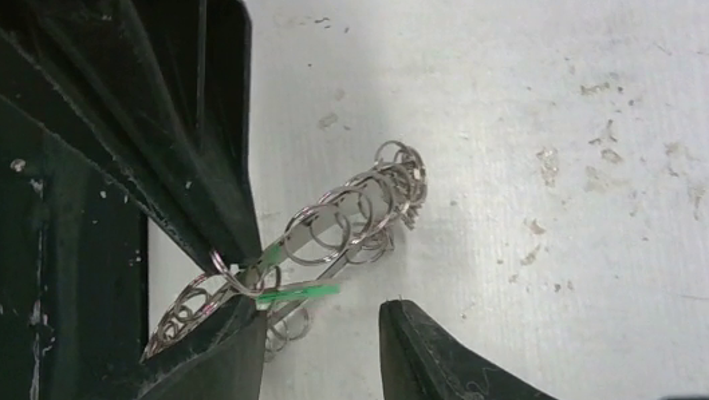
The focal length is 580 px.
**Question:** Figure out whether the surface at (181, 218) or the surface at (366, 175) is nearer the camera.
**Answer:** surface at (181, 218)

**Question:** Out of the surface at (94, 88) and the surface at (357, 204), which one is the farther away?
**Answer:** surface at (357, 204)

**Question:** Looking at this photo, what's the depth of the surface at (559, 35) in inches? Digits only.
**Answer:** 13.1

**Question:** Given the surface at (193, 166) and the surface at (538, 64), return the one farther from the camera.
**Answer:** surface at (538, 64)

**Question:** dist the surface at (193, 166) to the surface at (357, 204) in inches? Digits only.
**Answer:** 7.1

